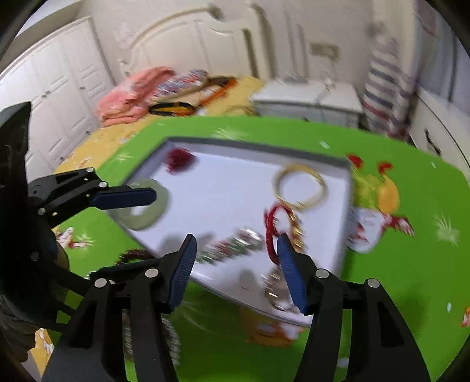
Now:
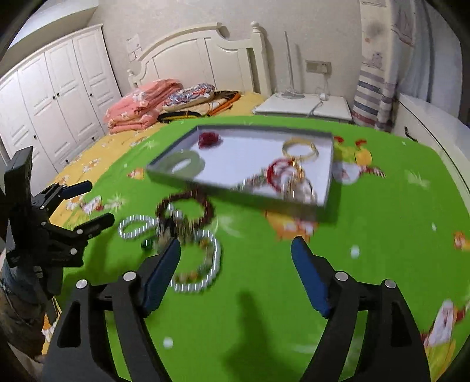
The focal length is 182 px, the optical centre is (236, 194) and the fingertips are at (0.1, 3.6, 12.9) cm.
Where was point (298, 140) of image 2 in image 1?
[299, 166]
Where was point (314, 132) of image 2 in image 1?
[321, 157]
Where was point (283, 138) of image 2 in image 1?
[278, 161]
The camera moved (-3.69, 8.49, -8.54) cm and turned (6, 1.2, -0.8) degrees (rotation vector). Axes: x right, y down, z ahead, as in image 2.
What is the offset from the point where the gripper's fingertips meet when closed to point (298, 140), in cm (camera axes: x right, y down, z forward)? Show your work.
Same point in image 1: (299, 166)
Lens distortion: too large to triangulate
Estimated depth ≈ 29.5 cm
Right of the camera ≈ 10.8 cm
Down from the camera ≈ -9.5 cm
From the fingertips = (right, down, depth) - fingertips = (10.8, -9.5, 29.5) - (0.1, 3.6, 12.9) = (10.7, -13.1, 16.6) cm
Between the fingers? no
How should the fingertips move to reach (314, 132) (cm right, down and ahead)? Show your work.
Same point in image 1: (321, 157)
Lens distortion: too large to triangulate
Estimated depth ≈ 27.5 cm
Right of the camera ≈ 13.3 cm
Down from the camera ≈ -10.5 cm
From the fingertips = (right, down, depth) - fingertips = (13.3, -10.5, 27.5) - (0.1, 3.6, 12.9) = (13.2, -14.1, 14.6) cm
Between the fingers? no
